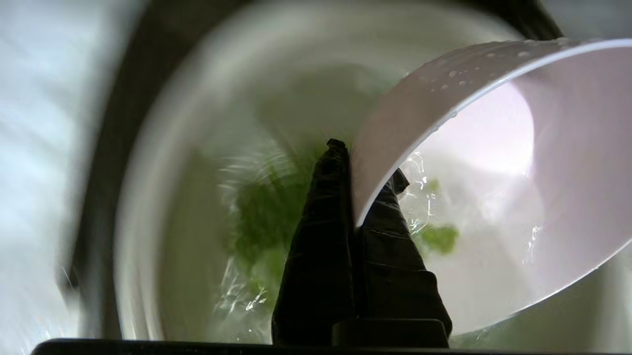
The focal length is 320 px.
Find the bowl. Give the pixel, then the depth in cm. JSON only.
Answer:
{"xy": [493, 172], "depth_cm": 16.0}

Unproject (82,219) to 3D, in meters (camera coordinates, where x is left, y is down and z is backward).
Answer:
(0.187, 0.029, -0.255)

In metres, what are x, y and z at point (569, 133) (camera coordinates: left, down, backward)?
(-0.109, -0.021, -0.139)

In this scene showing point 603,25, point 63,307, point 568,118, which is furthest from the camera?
point 603,25

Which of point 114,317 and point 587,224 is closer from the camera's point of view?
point 587,224

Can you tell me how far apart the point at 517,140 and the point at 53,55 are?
1.111 ft

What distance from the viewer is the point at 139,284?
0.827 feet

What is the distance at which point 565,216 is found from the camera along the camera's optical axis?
15.4 cm

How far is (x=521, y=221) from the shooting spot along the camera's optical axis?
6.50 inches

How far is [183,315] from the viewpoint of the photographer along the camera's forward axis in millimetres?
251

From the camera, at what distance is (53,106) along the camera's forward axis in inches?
10.28

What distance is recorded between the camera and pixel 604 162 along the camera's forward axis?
13.6 cm

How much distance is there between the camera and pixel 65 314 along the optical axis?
0.789 feet

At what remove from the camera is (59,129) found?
26.0 cm

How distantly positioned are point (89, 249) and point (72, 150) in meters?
0.081

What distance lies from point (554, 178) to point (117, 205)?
298mm

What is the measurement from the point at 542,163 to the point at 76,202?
0.317 metres

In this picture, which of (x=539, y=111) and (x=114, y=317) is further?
(x=114, y=317)
